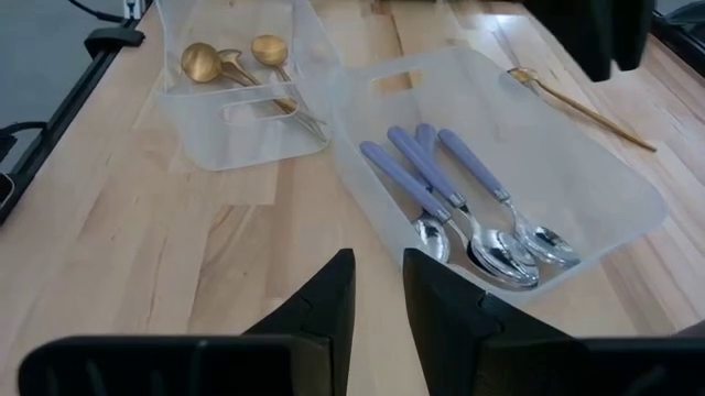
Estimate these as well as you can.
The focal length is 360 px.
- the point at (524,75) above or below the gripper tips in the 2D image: Above.
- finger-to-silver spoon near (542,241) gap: 8.2 inches.
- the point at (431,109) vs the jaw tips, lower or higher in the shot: Higher.
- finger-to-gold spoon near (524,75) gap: 17.0 inches.
